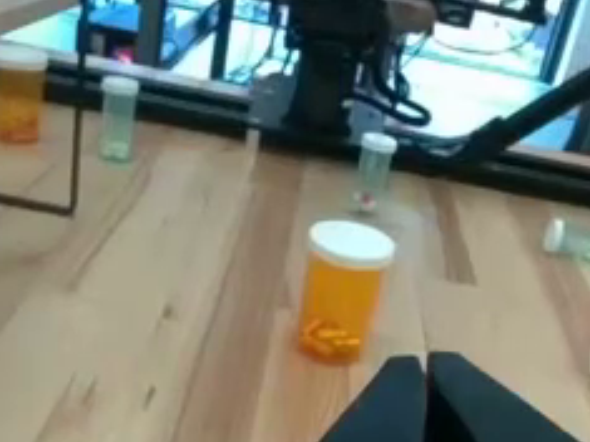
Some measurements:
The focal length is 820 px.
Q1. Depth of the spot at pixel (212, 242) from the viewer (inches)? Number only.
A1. 21.4

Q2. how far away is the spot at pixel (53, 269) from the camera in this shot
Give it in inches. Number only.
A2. 18.6

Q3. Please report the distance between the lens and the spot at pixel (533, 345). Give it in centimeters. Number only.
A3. 49.2

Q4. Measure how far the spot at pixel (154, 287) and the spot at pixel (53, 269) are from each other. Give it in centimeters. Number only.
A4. 5.8

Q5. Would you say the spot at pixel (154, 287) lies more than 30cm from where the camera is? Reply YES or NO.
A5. YES

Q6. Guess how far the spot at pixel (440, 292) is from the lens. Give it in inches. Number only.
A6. 21.1

